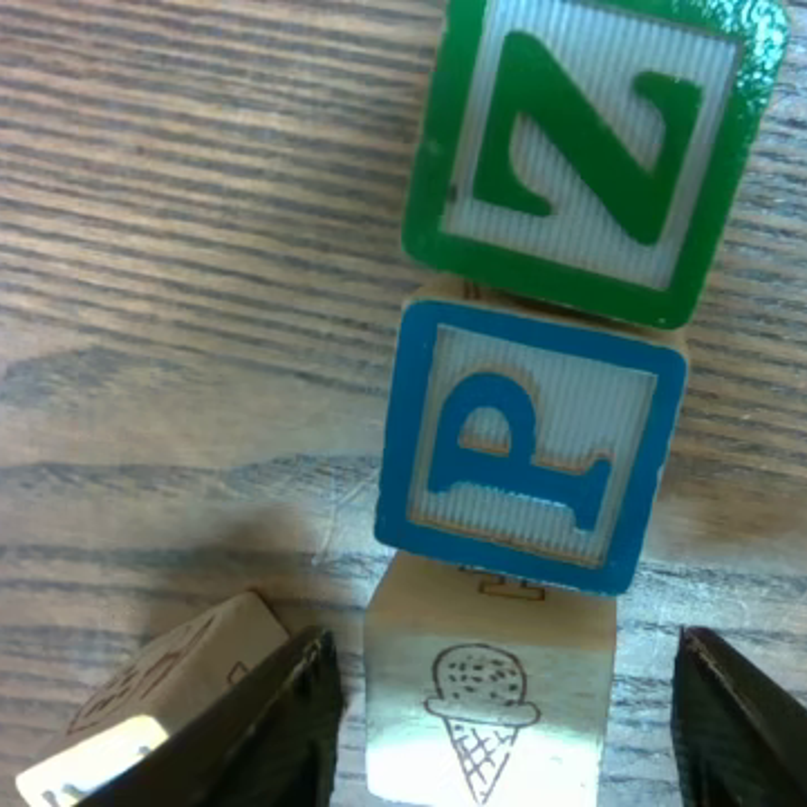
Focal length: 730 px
Q: In image coordinates where y increases downward, which object has the bigger y value: the whitish block at (487, 642) or the blue-lettered block at (536, 393)?
A: The whitish block.
Q: Would nudging the camera leftward bring the blue-lettered block at (536, 393) closer to the middle of the view?
A: No.
